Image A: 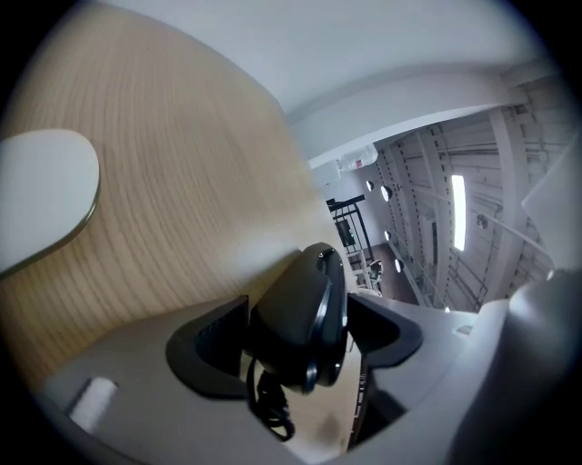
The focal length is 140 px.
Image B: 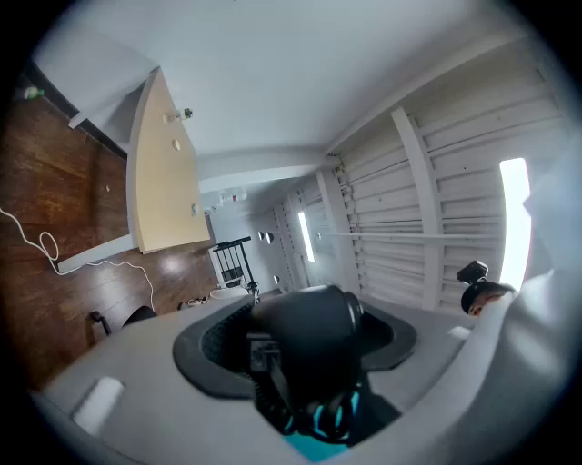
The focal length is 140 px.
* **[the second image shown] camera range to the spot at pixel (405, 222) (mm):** 1460
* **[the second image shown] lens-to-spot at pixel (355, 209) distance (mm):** 2201
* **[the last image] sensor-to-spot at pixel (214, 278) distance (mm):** 3202
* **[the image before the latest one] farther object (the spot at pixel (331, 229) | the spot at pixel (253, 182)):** spot at pixel (331, 229)
